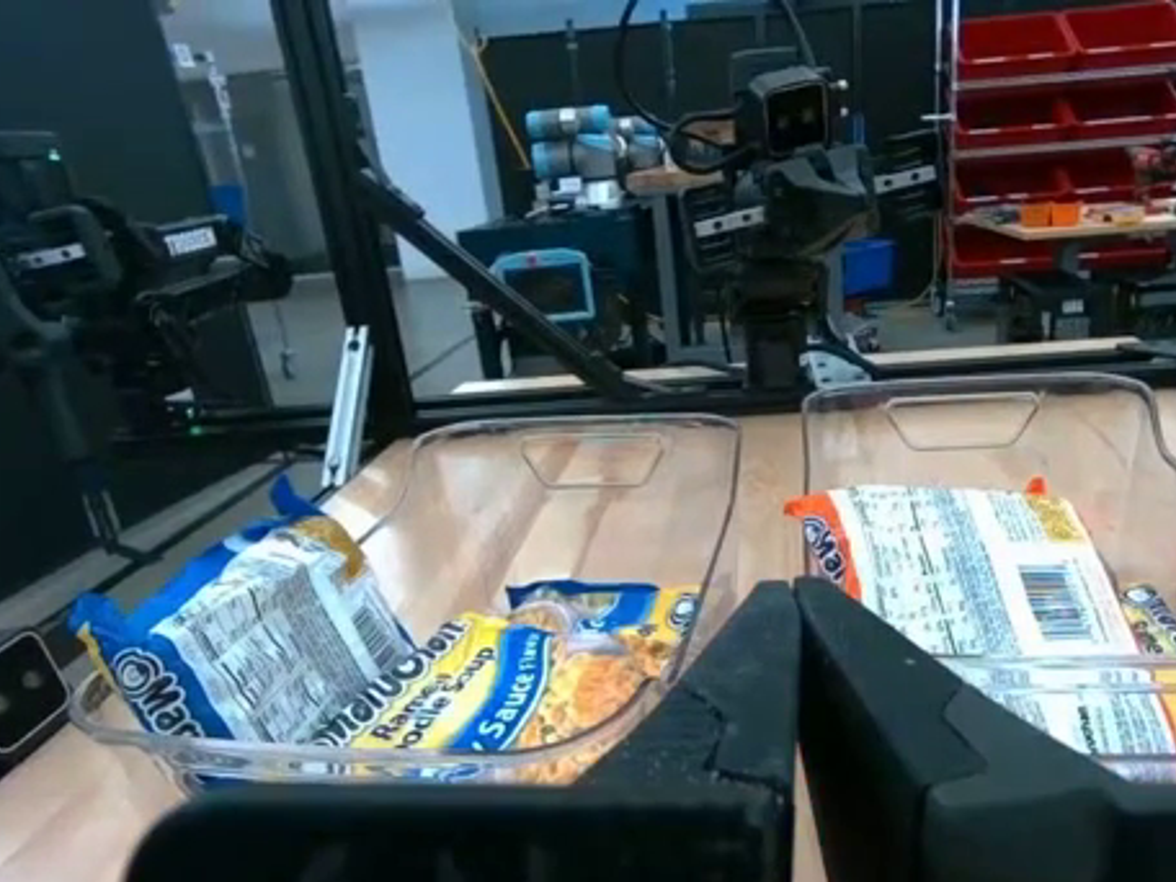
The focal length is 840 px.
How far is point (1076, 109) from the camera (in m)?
3.629
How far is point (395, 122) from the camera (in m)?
4.428
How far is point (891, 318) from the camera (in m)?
3.809
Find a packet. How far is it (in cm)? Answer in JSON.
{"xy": [256, 643], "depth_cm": 26.6}
